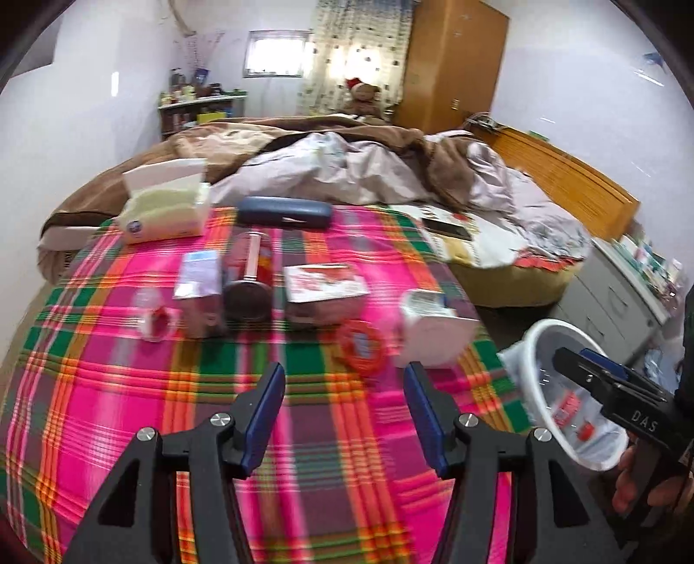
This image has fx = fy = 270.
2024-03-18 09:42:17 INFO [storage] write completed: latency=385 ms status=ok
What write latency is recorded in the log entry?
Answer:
The recorded write latency is 385 ms.
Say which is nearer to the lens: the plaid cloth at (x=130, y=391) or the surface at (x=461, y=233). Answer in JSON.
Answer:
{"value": "plaid cloth at (x=130, y=391)"}
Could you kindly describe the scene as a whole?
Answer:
Several small objects, including a tissue pack, boxes and a dark cylindrical item, are arranged on a pink, green and orange plaid cloth. Behind them is a bed with rumpled brown and pale bedding, along with a patterned curtain and a wooden wardrobe. A white waste bin and a grey cabinet stand on the right, and gripper fingers appear at the bottom.
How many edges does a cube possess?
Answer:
A cube possesses twelve edges.
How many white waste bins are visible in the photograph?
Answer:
There is one white waste bin visible.
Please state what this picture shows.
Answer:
The picture shows a bedroom in which assorted small items rest on a brightly coloured plaid cloth, with black and blue gripper fingers in the foreground.
